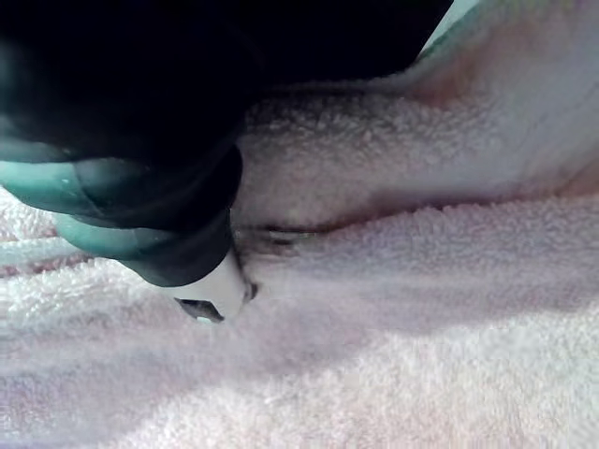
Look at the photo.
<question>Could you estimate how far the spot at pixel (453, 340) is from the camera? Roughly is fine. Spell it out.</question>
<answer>twelve centimetres</answer>
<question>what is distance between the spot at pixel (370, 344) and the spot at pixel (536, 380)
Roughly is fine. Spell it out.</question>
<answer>seven centimetres</answer>
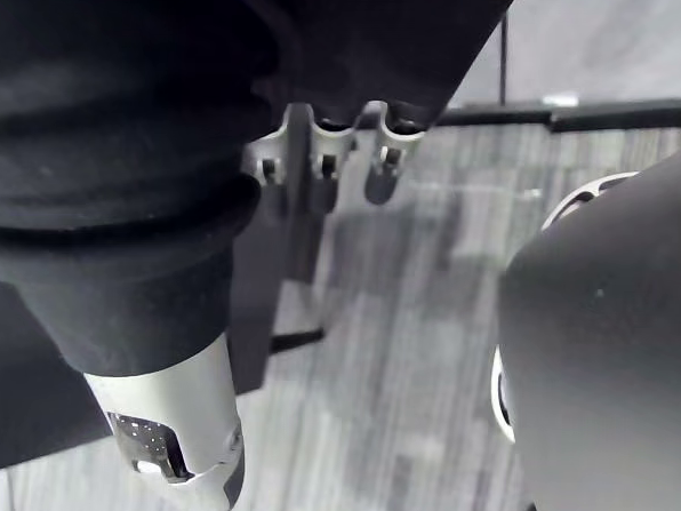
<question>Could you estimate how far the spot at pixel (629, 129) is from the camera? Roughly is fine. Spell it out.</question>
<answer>forty-six centimetres</answer>
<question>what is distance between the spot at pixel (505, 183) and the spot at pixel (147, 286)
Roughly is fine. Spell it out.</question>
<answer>sixty-four centimetres</answer>
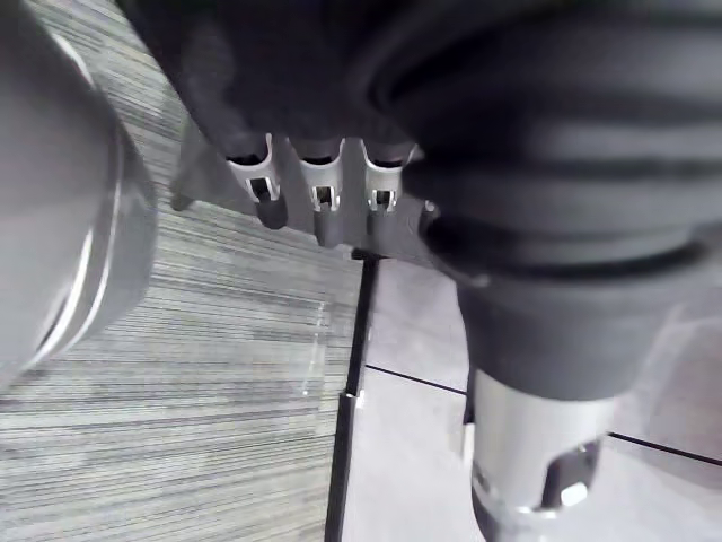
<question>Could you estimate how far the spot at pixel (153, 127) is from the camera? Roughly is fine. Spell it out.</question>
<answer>fifty-two centimetres</answer>
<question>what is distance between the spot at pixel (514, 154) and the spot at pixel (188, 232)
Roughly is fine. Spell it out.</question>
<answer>sixty-two centimetres</answer>
